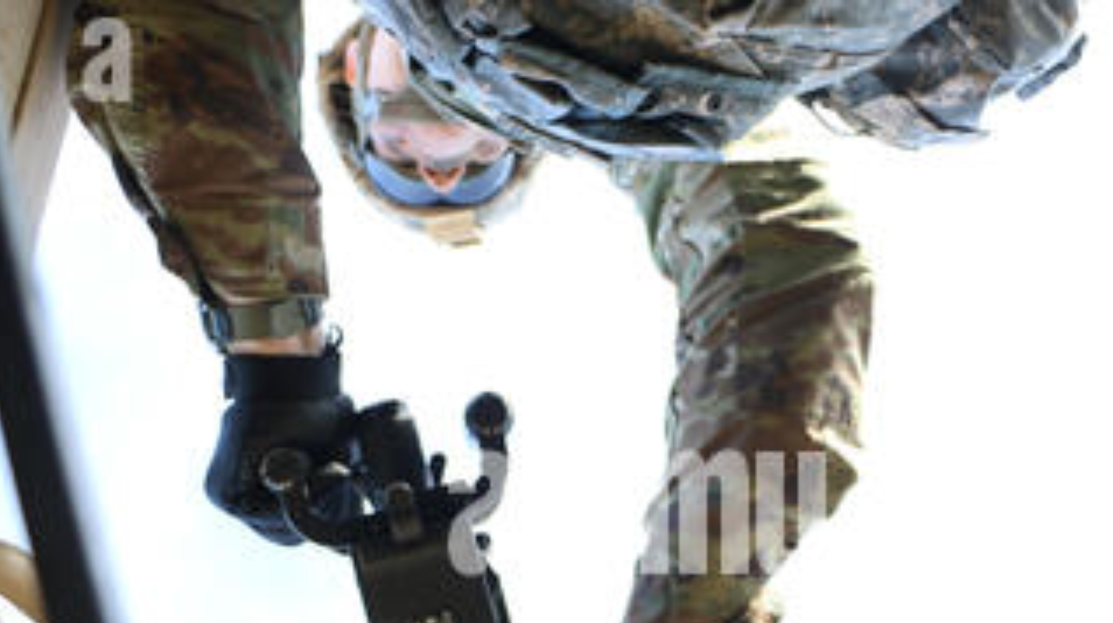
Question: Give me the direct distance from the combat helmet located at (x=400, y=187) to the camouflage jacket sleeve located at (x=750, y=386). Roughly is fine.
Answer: Approximately 0.5 m.

